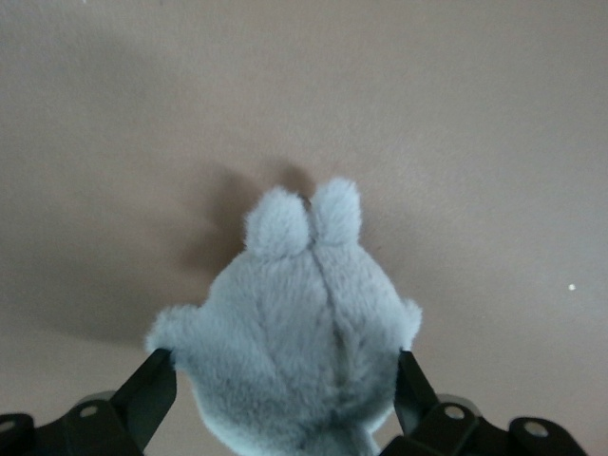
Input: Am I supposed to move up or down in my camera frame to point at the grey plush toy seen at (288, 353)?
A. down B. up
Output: B
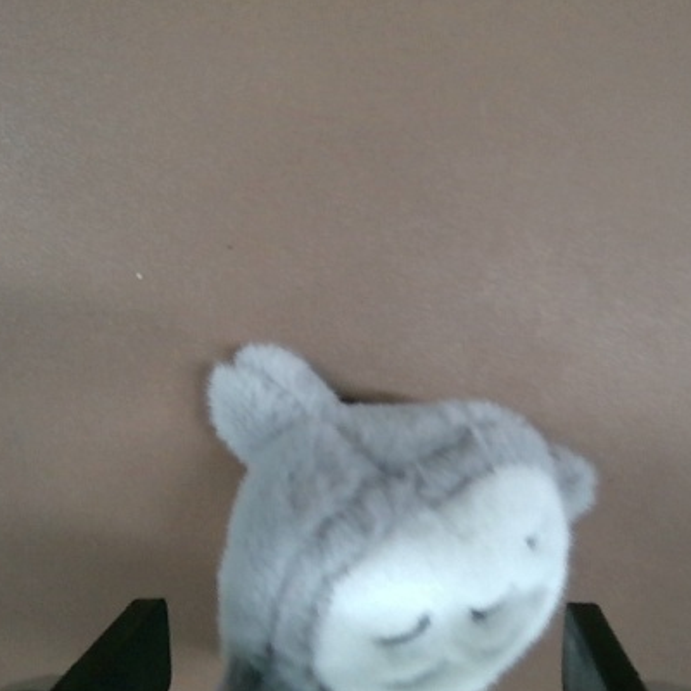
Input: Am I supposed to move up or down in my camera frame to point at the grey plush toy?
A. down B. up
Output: B
